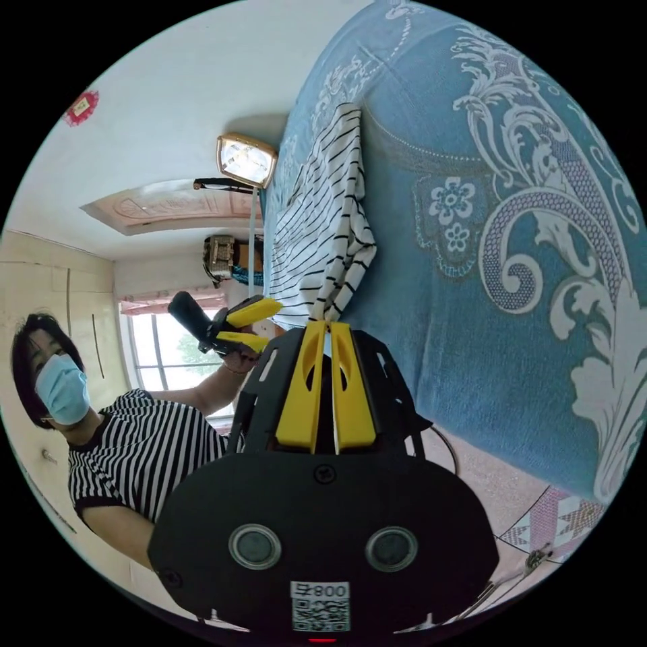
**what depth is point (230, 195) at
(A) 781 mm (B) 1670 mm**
B

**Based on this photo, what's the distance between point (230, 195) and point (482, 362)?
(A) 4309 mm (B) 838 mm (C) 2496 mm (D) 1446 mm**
C

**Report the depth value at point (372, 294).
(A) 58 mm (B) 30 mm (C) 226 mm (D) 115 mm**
C

